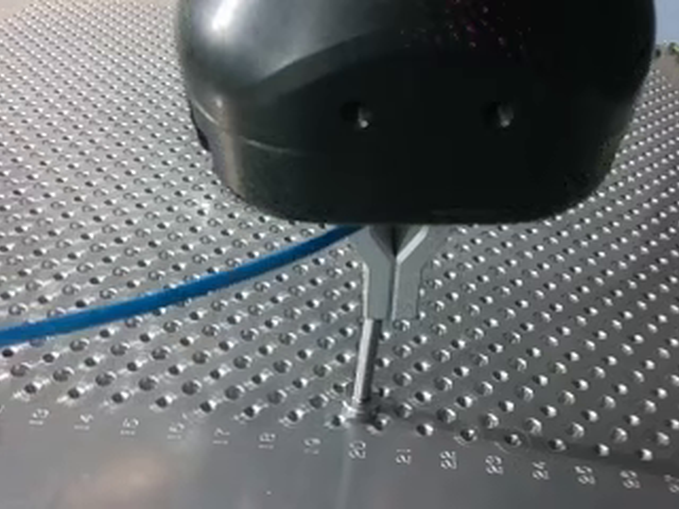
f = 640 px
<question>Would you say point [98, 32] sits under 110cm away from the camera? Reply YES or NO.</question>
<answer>YES</answer>
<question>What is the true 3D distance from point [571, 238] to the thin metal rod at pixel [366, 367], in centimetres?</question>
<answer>22</answer>
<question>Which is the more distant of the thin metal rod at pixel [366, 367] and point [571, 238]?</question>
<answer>point [571, 238]</answer>
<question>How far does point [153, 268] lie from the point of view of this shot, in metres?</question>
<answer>0.37</answer>
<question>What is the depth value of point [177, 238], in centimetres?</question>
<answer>40</answer>
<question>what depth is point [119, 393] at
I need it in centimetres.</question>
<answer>30</answer>
